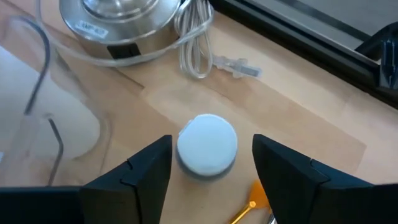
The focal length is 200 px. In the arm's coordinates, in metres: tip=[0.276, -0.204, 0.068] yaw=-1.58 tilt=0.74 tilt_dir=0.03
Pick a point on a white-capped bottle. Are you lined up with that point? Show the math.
White-capped bottle: at (206, 144)
Spot straight below the gripper: (217, 144)
Offset right in the picture ≈ -0.006 m
Offset up in the picture ≈ -0.005 m
Picture right, in the arm's axes = (cos(yaw), sin(yaw)) = (cos(-1.58), sin(-1.58)) = (-0.009, -1.000)
Picture up, in the arm's axes = (-sin(yaw), cos(yaw)) = (1.000, -0.009)
Move = offset right * picture right + offset up * picture up = -0.006 * (-0.009, -1.000) + (-0.005) * (1.000, -0.009) = (-0.005, 0.006) m
Goal = tip + move = (0.276, -0.204) + (-0.005, 0.006) = (0.271, -0.198) m
Length of the move = sqrt((-0.005)^2 + 0.006^2) = 0.008 m
Lined up (within 0.02 m)? 0.008 < 0.02, so yes
